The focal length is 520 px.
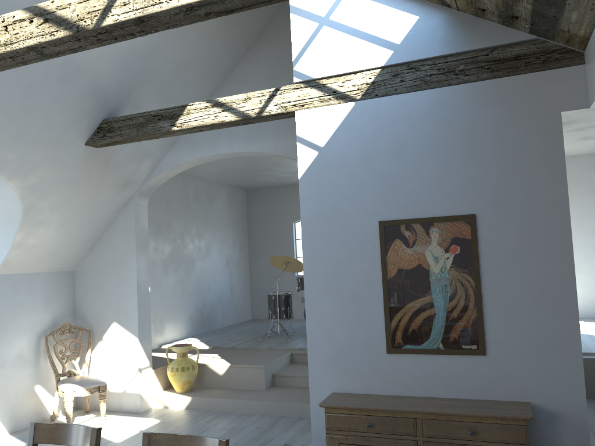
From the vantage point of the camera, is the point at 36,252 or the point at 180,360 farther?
the point at 180,360

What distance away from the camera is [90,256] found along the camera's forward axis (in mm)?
6808

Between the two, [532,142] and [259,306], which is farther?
[259,306]

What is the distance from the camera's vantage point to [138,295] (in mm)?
6533

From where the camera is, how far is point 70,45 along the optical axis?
9.66 feet

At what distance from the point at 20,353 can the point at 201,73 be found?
389cm

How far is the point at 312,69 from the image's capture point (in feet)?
14.5

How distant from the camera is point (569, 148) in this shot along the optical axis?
8761 millimetres

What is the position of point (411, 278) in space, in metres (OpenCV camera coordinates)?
(0.89, 0.43, 4.02)

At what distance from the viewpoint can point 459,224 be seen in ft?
12.8

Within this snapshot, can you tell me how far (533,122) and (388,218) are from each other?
1261 mm

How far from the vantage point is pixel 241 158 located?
8201 millimetres

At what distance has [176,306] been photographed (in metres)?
9.00

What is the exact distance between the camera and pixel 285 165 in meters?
9.00

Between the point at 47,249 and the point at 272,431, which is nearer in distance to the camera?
the point at 272,431

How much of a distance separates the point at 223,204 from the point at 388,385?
731 cm

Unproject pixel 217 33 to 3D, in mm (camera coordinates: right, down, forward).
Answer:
(-854, -2021, 5505)

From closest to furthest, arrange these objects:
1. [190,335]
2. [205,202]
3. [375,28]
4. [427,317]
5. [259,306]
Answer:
1. [427,317]
2. [375,28]
3. [190,335]
4. [205,202]
5. [259,306]

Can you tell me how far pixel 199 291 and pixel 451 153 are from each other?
6740 millimetres

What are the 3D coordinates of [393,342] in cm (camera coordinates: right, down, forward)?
(75, 94, 404)

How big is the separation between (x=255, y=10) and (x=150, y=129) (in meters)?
1.85

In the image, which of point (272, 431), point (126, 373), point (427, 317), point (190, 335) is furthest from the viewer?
point (190, 335)

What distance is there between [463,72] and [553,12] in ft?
2.53
